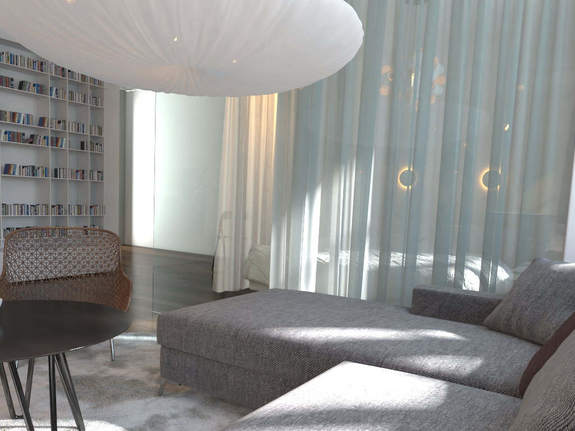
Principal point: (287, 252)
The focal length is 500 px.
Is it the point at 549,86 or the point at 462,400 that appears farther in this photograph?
the point at 549,86

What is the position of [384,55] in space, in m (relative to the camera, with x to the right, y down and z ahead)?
(0.55, -1.12, 2.81)

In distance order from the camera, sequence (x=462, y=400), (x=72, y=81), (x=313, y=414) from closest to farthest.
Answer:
(x=313, y=414) → (x=462, y=400) → (x=72, y=81)

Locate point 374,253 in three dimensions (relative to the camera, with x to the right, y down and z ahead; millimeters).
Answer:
(512, 3, 2933)

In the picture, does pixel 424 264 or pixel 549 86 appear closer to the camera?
pixel 549 86

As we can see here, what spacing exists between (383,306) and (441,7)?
63.4 inches

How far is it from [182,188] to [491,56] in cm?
226

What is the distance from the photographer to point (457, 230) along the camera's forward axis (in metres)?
2.66

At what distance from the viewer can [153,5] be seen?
1.49 meters

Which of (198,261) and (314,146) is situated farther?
(198,261)

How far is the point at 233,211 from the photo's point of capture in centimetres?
349

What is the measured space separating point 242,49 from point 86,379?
1.77 m

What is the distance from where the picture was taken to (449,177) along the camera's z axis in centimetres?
266

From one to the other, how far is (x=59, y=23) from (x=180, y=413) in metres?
1.57

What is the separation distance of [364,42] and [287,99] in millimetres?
592

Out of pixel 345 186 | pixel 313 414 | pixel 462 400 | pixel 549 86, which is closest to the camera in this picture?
pixel 313 414

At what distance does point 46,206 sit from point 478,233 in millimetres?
4491

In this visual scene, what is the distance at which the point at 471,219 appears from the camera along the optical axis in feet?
8.58

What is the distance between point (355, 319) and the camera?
2183mm

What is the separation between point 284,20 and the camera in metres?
1.60

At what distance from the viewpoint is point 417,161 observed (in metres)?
2.75

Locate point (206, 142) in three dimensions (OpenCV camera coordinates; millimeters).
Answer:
(-582, -795, 3588)

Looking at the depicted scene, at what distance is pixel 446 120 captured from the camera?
265cm
